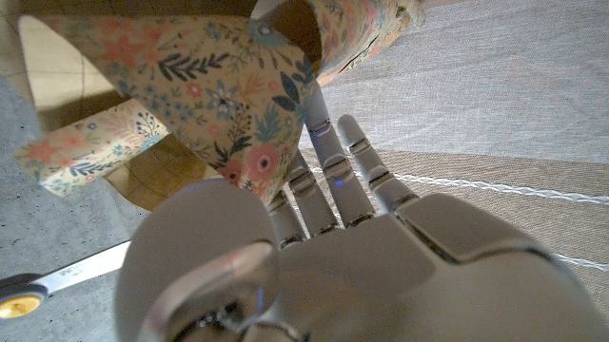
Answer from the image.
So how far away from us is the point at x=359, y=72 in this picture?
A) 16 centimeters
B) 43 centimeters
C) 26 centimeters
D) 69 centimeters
B
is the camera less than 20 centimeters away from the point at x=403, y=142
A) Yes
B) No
B
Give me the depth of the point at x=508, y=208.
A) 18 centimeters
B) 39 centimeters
B
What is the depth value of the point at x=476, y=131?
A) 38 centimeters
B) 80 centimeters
A
